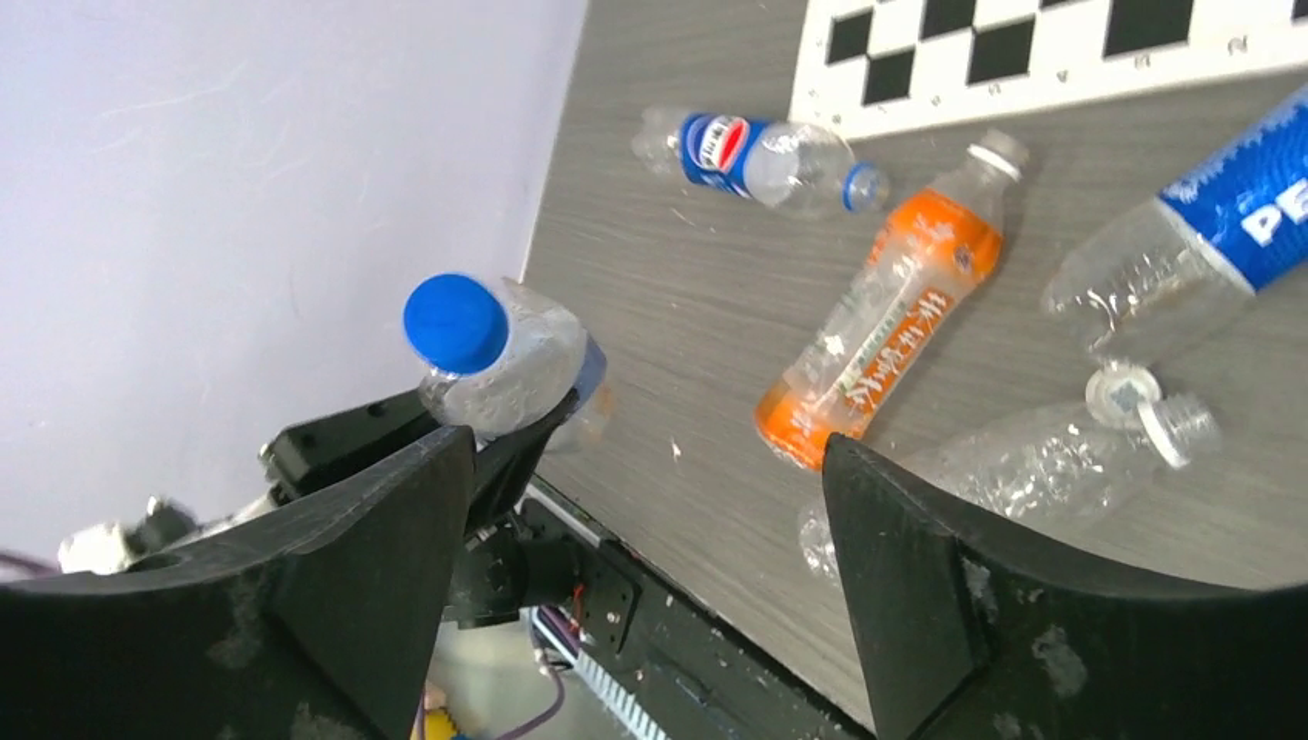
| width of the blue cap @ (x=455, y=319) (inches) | 1.3 |
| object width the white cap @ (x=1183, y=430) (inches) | 1.0 |
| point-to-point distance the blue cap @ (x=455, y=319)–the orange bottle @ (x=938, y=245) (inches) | 10.3 |
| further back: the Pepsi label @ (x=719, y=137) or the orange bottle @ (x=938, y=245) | Pepsi label |
